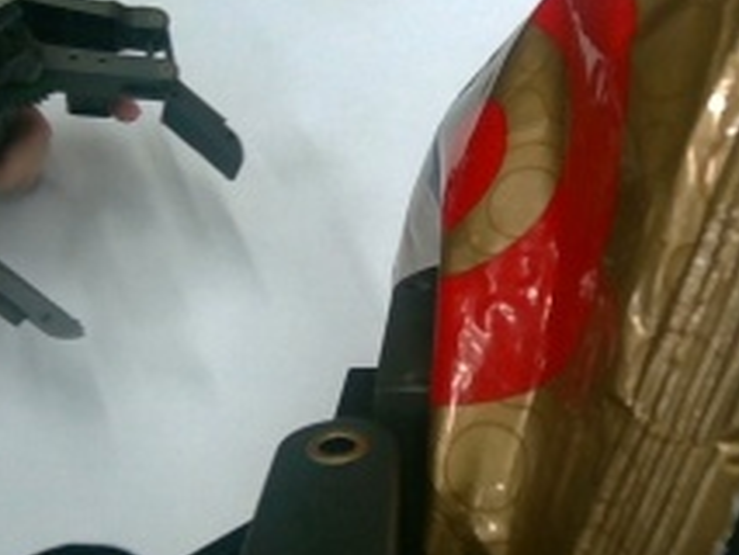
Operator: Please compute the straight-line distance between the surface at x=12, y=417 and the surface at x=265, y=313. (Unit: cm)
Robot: 11
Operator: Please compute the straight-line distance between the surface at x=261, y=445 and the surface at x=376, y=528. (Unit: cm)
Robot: 24
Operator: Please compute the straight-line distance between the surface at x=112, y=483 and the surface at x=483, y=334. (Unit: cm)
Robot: 26
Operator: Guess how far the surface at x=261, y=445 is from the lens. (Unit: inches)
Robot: 12
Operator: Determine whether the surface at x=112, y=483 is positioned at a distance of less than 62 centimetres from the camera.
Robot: Yes.
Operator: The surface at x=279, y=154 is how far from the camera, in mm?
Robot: 387
